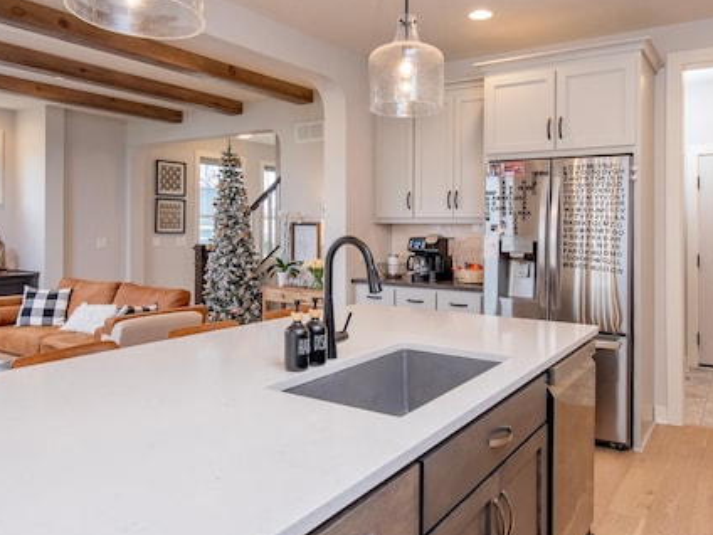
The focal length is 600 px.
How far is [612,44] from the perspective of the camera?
147 inches

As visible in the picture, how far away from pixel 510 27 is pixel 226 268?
373 cm

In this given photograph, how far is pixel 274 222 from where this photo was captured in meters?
7.02

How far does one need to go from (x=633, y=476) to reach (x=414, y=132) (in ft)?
9.45

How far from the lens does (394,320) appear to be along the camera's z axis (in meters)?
2.70

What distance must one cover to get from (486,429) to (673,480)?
2.37 m

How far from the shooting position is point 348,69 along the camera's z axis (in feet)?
15.5

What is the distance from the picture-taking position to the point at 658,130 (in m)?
4.17

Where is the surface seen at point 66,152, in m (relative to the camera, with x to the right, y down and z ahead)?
(-3.50, -1.39, 7.09)

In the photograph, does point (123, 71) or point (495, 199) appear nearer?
point (495, 199)

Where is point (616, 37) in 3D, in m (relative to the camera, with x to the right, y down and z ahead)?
(1.82, -1.61, 4.30)

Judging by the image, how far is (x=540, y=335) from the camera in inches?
93.7

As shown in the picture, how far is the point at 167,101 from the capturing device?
6076 mm

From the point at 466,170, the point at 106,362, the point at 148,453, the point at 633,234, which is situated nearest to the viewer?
the point at 148,453

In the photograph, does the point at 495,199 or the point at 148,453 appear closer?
the point at 148,453

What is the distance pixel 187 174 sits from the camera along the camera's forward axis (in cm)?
841

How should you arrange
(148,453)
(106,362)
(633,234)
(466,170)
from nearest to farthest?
(148,453) < (106,362) < (633,234) < (466,170)

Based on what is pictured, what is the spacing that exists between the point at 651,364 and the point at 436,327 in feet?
7.72

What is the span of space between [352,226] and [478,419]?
11.2 feet

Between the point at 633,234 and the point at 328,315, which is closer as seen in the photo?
the point at 328,315

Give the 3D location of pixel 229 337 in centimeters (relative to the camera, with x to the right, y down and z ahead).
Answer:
(-48, 26, 226)

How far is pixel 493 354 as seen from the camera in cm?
201

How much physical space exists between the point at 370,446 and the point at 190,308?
365 centimetres
